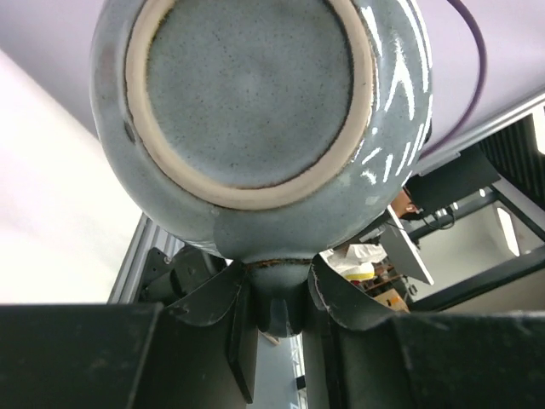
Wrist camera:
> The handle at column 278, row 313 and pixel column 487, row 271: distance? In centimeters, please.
Roughly 440.9 centimetres
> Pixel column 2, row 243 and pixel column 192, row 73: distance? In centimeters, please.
Roughly 42.8 centimetres
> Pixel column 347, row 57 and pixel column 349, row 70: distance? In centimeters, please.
Roughly 0.3 centimetres
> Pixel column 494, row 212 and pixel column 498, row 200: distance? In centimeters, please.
Roughly 15.6 centimetres
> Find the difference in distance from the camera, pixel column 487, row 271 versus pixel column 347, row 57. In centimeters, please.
Roughly 366.3 centimetres
